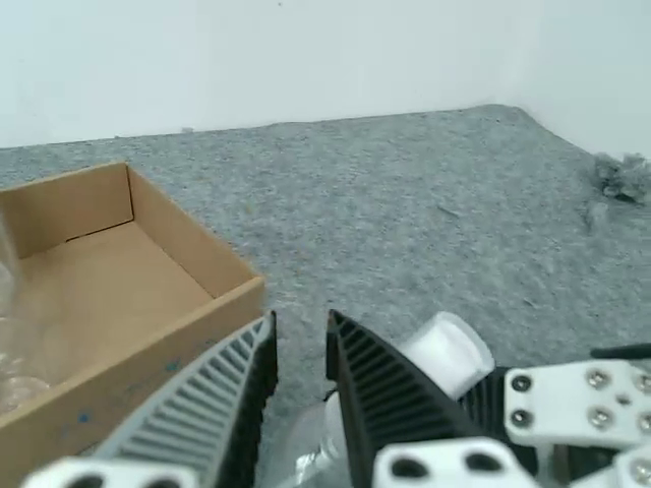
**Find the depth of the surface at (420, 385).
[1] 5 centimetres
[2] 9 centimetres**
[2]

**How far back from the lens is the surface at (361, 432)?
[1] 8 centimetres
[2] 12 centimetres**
[1]

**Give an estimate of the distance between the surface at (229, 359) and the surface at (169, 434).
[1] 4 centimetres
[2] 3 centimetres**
[2]

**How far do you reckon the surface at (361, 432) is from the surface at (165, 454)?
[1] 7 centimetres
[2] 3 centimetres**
[2]

